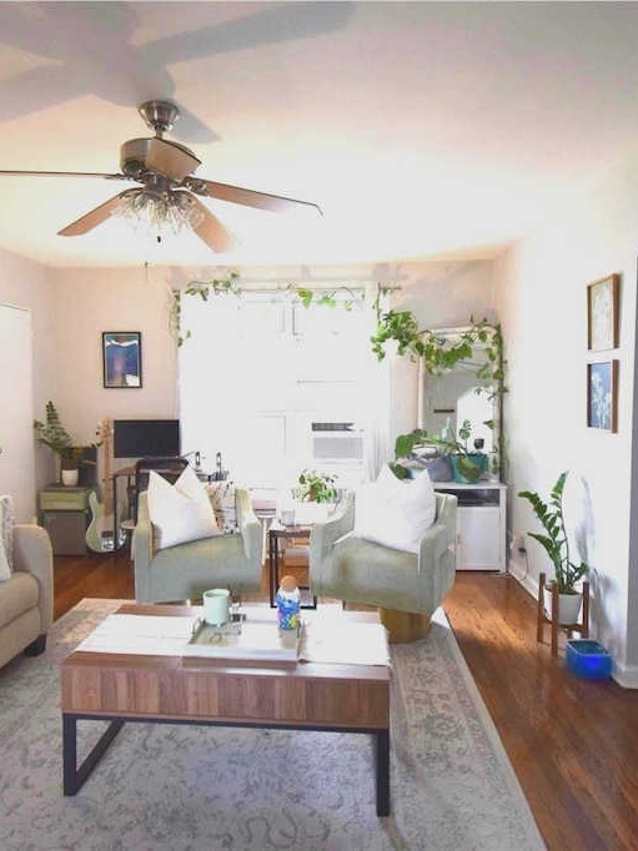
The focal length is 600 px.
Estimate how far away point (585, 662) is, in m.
2.883
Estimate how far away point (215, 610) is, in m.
2.467
